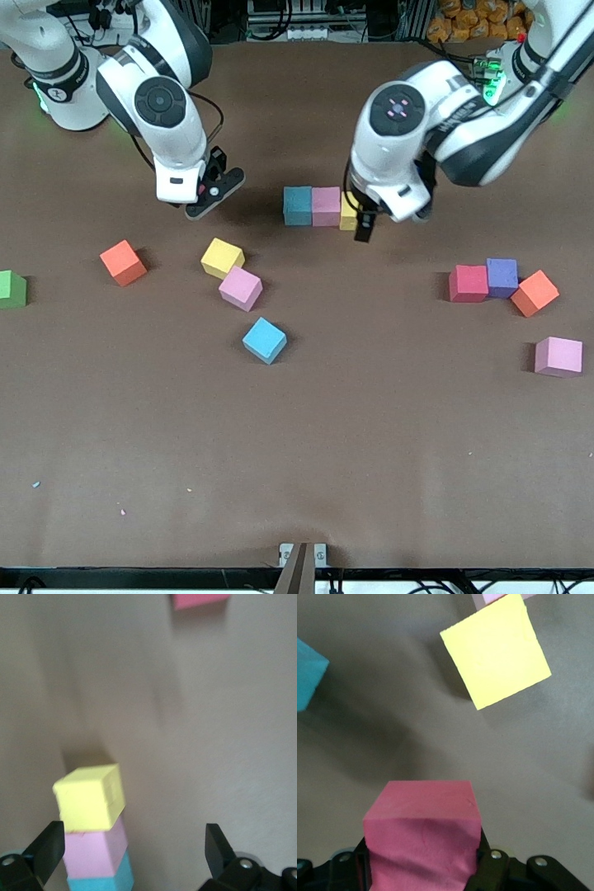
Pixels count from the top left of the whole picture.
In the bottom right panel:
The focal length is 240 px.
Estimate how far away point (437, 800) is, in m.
0.132
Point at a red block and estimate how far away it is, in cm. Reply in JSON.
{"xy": [422, 836], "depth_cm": 11.1}
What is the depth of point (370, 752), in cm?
26.2
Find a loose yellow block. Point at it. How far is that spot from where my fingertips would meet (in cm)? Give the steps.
Where the fingertips would meet: at (427, 830), depth ≈ 16.4 cm
Loose yellow block: at (496, 659), depth ≈ 17.0 cm
Forward = object depth − fingertip depth = 17.0 − 16.4 = 0.6 cm
Right of the fingertips ≈ 4.9 cm
Down from the fingertips ≈ -12.0 cm
Straight-line distance = √(forward² + right² + down²) = √(0.6² + 4.9² + (-12.0)²) = 13.0 cm
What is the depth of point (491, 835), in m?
0.281
